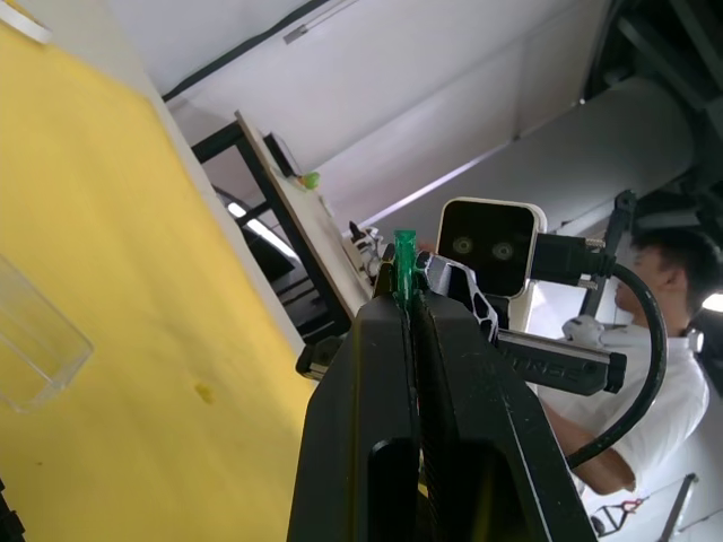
(1) Taking depth into account, what's the distance between point (22, 38) and point (328, 378)?
Solution: Approximately 0.51 meters.
(2) Need the farther of point (180, 173) and point (461, 311) from the camera.
Solution: Point (180, 173).
(3) I'd like the distance from the camera to point (328, 378).
Solution: Approximately 0.07 meters.
(4) Point (454, 225) is how far from point (398, 323)?
Solution: Approximately 0.15 meters.
(5) For this image, determine the depth of point (398, 323).
Solution: Approximately 0.08 meters.
(6) What is the depth value of point (454, 225)?
Solution: Approximately 0.21 meters.
(7) what depth is point (22, 38) at
Solution: Approximately 0.41 meters.
